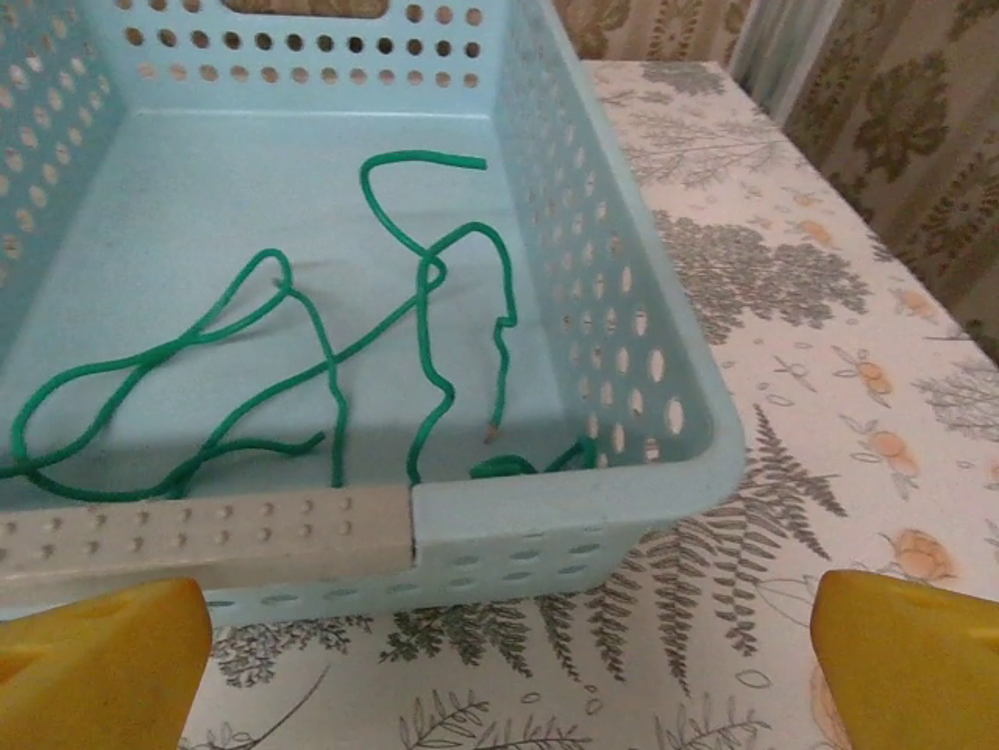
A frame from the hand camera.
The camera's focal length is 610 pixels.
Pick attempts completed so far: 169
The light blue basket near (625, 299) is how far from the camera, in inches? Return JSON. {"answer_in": 6.4}
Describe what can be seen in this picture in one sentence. Loosely tangled green cord lies in a light blue plastic basket on a surface with a plant-patterned covering, with two yellow gripper jaws in the foreground.
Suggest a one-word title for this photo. Tangle
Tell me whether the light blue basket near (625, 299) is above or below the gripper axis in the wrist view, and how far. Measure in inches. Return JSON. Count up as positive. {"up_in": 0.8}
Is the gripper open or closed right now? The gripper is open, with its two jaws spread well apart.
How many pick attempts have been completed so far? 169 pick attempts
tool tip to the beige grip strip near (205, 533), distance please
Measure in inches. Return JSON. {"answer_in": 2.0}
